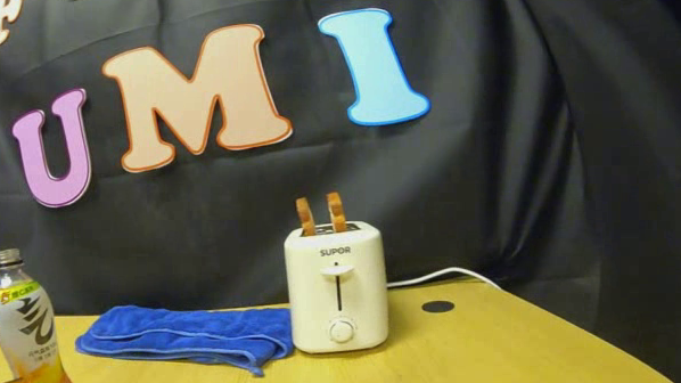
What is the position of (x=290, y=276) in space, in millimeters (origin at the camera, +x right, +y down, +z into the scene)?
(-60, 121, 447)

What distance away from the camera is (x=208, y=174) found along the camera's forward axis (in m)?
0.75

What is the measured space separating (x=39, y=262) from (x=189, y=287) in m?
0.44

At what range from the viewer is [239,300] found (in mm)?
754

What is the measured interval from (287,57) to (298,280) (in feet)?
1.94

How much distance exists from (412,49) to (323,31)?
0.681 feet

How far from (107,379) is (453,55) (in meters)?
0.92

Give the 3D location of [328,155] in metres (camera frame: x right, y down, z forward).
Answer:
(-0.023, -0.085, 0.771)

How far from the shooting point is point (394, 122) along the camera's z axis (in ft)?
2.49

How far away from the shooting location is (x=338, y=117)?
77.5cm

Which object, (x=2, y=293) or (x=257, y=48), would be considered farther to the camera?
(x=257, y=48)

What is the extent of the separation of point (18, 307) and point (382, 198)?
647 mm

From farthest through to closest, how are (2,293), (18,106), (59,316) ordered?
1. (18,106)
2. (59,316)
3. (2,293)

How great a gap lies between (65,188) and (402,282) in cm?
83.7

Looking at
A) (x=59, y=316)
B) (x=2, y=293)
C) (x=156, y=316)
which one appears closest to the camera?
(x=2, y=293)

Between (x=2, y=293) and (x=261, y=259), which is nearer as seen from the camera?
(x=2, y=293)

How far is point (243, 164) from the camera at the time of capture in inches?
29.86

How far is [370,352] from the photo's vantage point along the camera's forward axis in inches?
16.87

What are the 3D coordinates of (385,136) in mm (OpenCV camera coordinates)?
(100, -130, 763)

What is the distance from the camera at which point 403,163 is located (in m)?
0.74

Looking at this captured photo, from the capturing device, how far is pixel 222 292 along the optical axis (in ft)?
2.48

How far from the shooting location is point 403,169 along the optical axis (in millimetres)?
740
